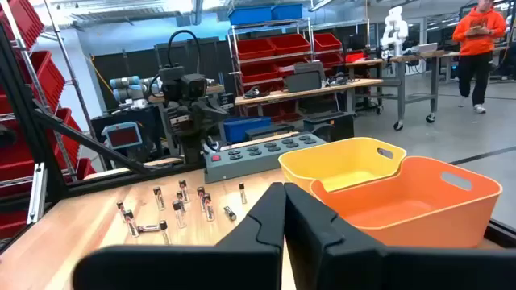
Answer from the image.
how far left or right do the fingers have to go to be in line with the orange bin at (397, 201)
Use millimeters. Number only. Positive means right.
+208

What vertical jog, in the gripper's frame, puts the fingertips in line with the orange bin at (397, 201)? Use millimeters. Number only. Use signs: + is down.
+172

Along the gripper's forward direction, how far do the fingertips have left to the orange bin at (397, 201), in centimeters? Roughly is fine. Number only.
26

